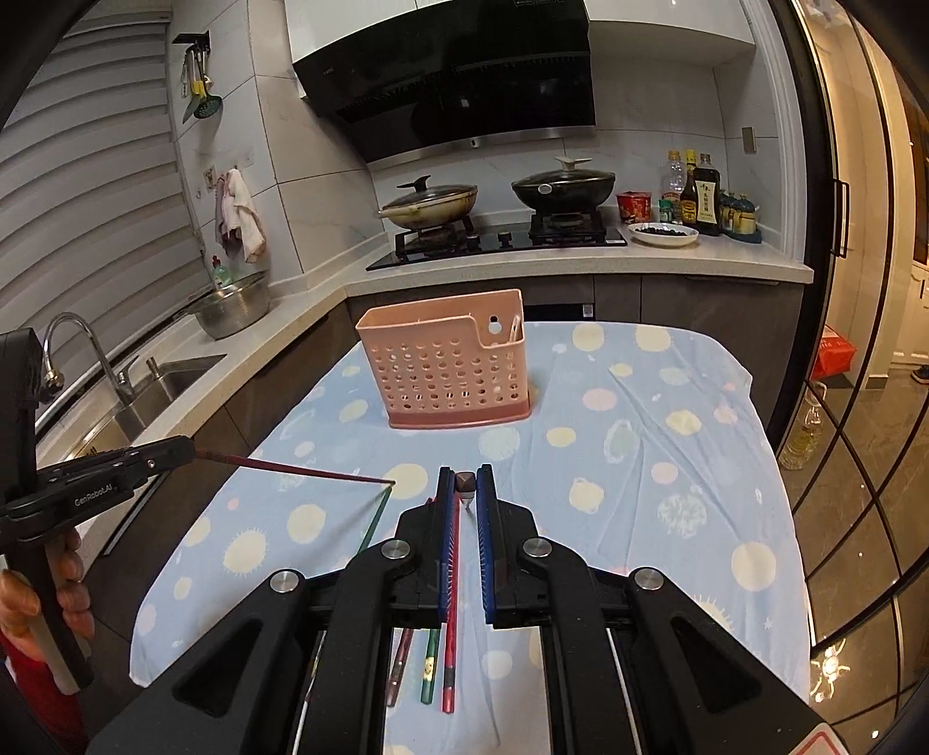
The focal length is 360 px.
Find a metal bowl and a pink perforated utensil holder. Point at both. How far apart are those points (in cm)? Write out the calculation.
Metal bowl: pixel (237, 305), depth ~ 79.6 cm
Pink perforated utensil holder: pixel (446, 365), depth ~ 39.9 cm
Offset across the image ~ 61.9 cm
Depth offset = 79.6 - 39.9 = 39.7 cm
Distance = sqrt(offset across the image**2 + depth offset**2) = sqrt(61.9**2 + 39.7**2) = 73.5 cm
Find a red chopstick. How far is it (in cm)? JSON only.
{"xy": [453, 664], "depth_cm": 21.1}
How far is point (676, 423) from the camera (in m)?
0.375
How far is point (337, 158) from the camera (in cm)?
105.6
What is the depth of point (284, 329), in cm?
74.7
